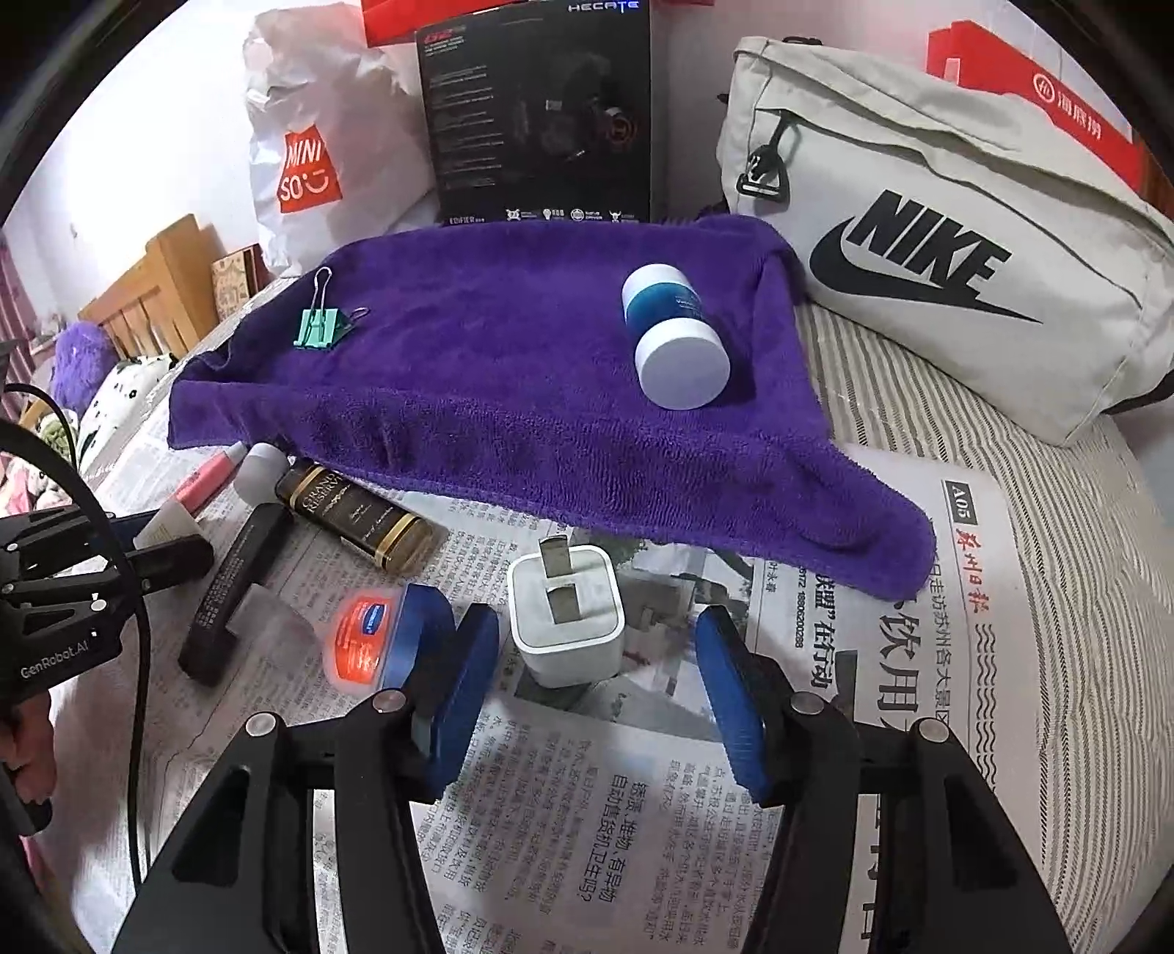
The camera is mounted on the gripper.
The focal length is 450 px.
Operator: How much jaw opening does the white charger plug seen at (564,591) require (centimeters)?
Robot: 2.6 centimeters
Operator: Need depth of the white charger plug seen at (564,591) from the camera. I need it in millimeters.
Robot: 102 millimeters
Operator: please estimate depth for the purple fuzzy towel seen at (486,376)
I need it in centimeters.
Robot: 20.2 centimeters
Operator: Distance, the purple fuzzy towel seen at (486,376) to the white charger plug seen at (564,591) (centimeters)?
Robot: 13.5 centimeters
